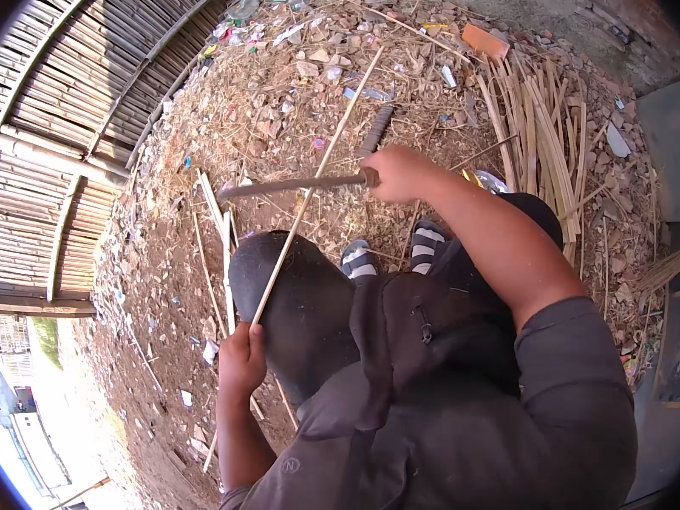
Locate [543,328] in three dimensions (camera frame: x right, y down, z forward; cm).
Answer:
(20.0, 7.3, 19.2)

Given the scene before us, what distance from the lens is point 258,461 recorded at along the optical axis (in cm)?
30.6

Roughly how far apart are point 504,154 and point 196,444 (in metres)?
1.70

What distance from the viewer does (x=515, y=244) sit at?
0.24 m

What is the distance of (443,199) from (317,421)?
33.7 centimetres

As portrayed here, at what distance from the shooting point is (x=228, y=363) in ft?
1.13

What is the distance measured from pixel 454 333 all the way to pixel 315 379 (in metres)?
0.28

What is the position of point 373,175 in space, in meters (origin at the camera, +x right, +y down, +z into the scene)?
(0.050, -0.120, 0.380)

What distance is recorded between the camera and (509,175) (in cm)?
63.4

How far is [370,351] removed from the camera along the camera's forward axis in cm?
25.2

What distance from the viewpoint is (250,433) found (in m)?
0.33

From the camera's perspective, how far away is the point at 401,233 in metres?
0.76

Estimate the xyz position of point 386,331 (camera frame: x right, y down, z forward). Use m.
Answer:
(0.050, 0.083, 0.271)

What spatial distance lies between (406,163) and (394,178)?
0.096 feet

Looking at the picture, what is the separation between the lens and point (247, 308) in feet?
1.31

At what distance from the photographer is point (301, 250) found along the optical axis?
42.8 cm
